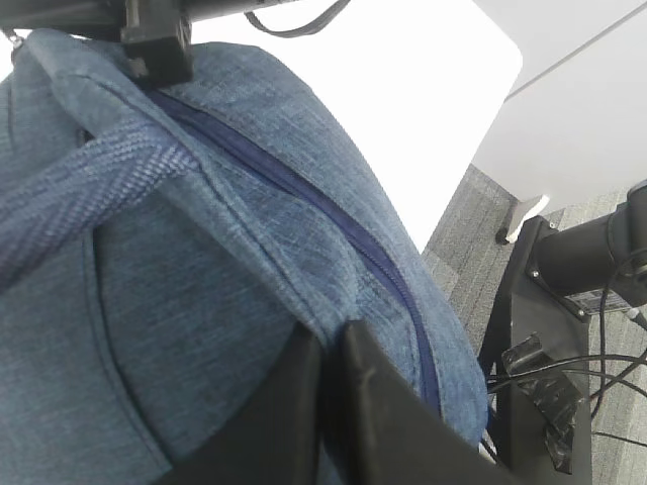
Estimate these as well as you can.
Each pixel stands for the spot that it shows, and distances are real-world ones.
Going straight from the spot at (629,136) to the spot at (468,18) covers 0.9 metres.
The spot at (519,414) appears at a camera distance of 0.5 metres.
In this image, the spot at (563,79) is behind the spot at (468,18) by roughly 0.5 metres.
